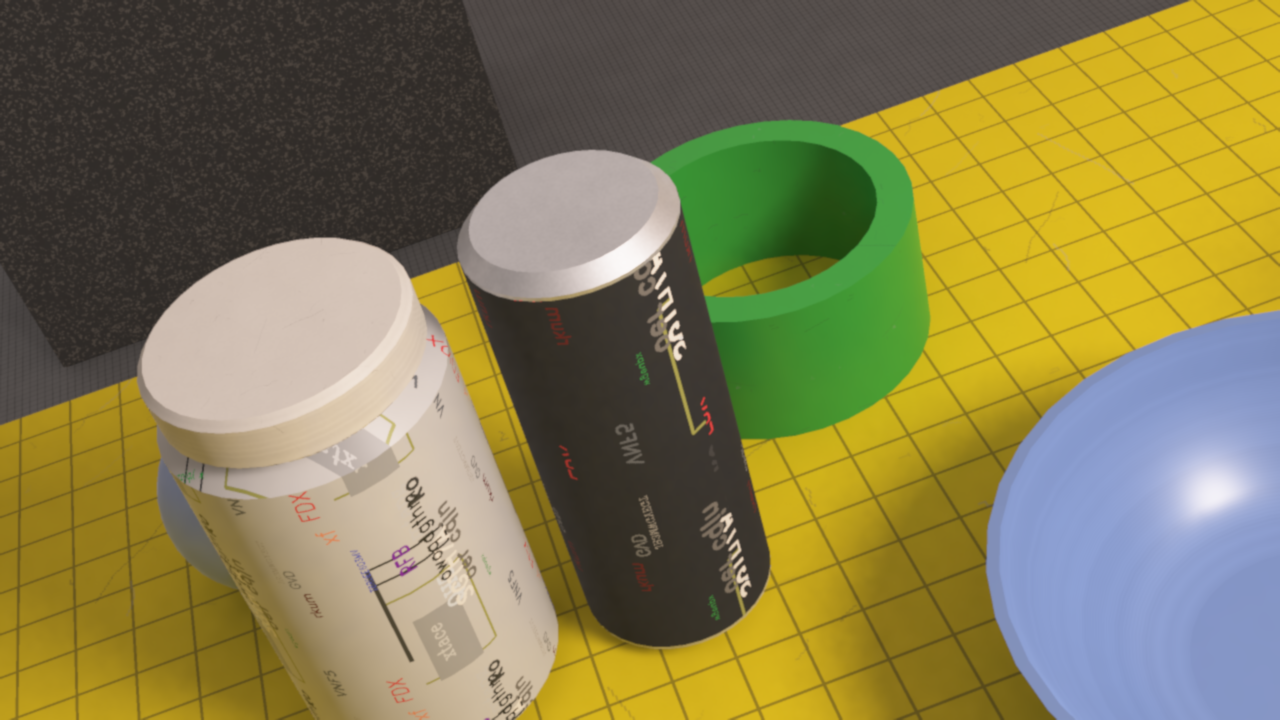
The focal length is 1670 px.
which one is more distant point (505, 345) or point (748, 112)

point (748, 112)

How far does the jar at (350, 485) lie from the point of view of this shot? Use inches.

15 inches

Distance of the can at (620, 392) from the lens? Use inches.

15 inches

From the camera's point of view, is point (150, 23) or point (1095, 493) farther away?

point (150, 23)

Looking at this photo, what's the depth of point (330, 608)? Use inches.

16 inches

